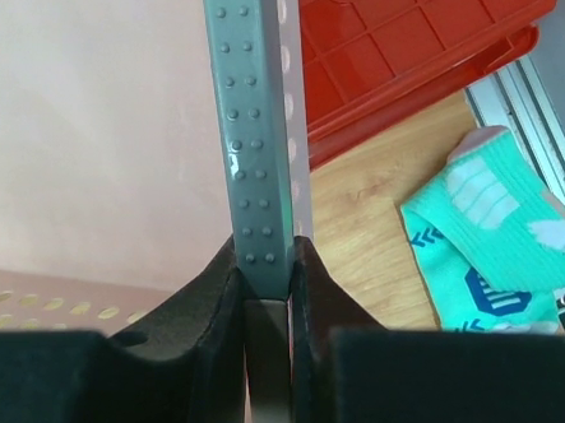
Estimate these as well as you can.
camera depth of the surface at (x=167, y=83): 6.5 inches
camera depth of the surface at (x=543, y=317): 15.3 inches
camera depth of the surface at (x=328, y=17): 13.3 inches
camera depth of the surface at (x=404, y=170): 16.3 inches
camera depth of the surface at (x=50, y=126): 7.5 inches
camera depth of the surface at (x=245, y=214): 4.2 inches
